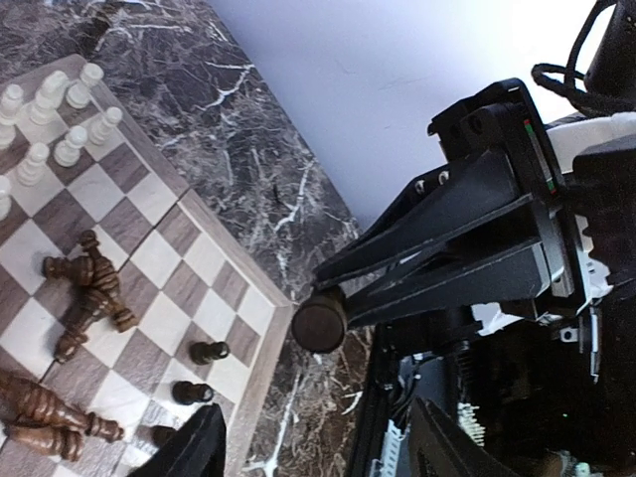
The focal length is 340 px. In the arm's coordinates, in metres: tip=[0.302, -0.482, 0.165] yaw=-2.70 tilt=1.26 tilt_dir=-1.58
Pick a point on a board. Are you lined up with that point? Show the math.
Board: at (193, 285)
Where the gripper would land if lowered vertically: (136, 418)
Offset right in the picture ≈ 0.025 m
Offset up in the picture ≈ 0.095 m
Picture right, in the arm's axes = (cos(yaw), sin(yaw)) = (cos(-2.70), sin(-2.70)) = (-0.904, -0.427)
Picture up, in the arm's axes = (-sin(yaw), cos(yaw)) = (0.427, -0.904)
Move = offset right · picture right + offset up · picture up = 0.025 · (-0.904, -0.427) + 0.095 · (0.427, -0.904) = (0.018, -0.097) m
Goal = tip + move = (0.302, -0.482) + (0.018, -0.097) = (0.320, -0.579) m
Length of the move = √(0.018² + (-0.097)²) = 0.099 m
Lined up (within 0.02 m)? 0.099 ≥ 0.02, so no
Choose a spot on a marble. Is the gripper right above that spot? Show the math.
Marble: at (177, 70)
Where the gripper would land if lowered vertically: (136, 418)
Offset right in the picture ≈ -0.049 m (measured parallel to the ground, though from here the point appears right of the landing spot)
Offset up in the picture ≈ 0.325 m
Picture right, in the arm's axes = (cos(yaw), sin(yaw)) = (cos(-2.70), sin(-2.70)) = (-0.904, -0.427)
Picture up, in the arm's axes = (-sin(yaw), cos(yaw)) = (0.427, -0.904)
Move = offset right · picture right + offset up · picture up = -0.049 · (-0.904, -0.427) + 0.325 · (0.427, -0.904) = (0.183, -0.273) m
Goal = tip + move = (0.302, -0.482) + (0.183, -0.273) = (0.485, -0.755) m
Length of the move = √(0.183² + (-0.273)²) = 0.329 m
Lined up (within 0.02 m)? 0.329 ≥ 0.02, so no
